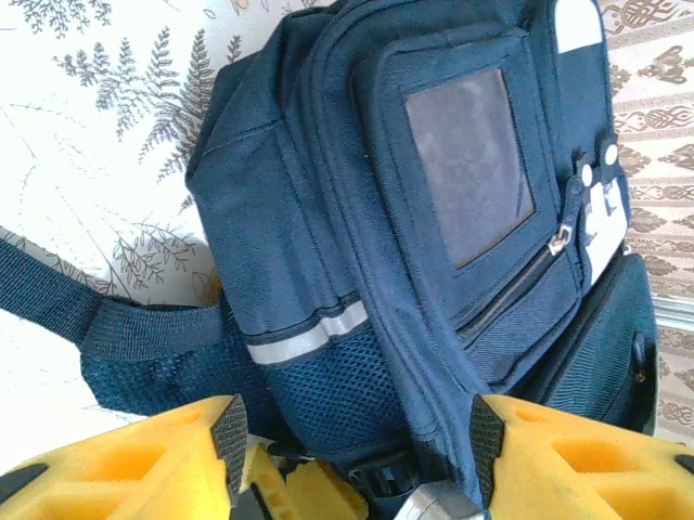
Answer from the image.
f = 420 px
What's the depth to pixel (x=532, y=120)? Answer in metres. 0.220m.
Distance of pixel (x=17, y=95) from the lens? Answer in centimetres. 17.2cm.
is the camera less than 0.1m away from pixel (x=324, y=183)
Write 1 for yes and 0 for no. 0
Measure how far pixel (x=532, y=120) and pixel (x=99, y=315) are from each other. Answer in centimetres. 23.3cm.
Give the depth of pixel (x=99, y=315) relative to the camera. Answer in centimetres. 18.9cm.
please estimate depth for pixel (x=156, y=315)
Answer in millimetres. 190mm.
